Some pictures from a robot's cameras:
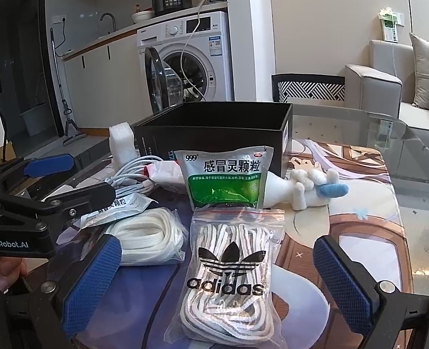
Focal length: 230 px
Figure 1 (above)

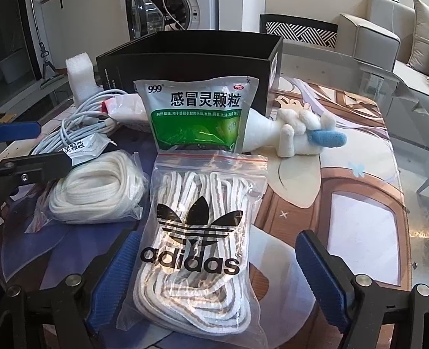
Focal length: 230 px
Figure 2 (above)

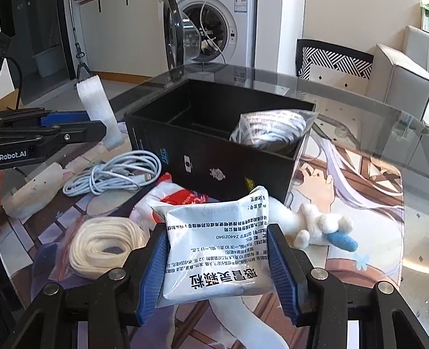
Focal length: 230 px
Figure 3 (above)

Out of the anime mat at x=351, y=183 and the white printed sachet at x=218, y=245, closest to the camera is the white printed sachet.
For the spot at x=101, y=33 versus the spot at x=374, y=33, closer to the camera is the spot at x=374, y=33.
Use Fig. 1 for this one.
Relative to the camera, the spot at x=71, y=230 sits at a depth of 22 centimeters.
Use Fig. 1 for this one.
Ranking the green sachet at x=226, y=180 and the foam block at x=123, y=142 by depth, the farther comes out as the foam block.
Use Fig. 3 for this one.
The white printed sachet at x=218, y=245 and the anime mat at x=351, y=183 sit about 21 centimeters from each other.
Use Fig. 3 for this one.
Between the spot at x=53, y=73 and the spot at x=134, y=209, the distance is 315 centimeters.
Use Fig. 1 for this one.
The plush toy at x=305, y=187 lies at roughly 20 centimeters from the camera.
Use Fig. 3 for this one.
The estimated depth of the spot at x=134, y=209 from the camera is 20 centimeters.
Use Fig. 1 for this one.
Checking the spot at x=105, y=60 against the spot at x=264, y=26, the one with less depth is the spot at x=264, y=26.
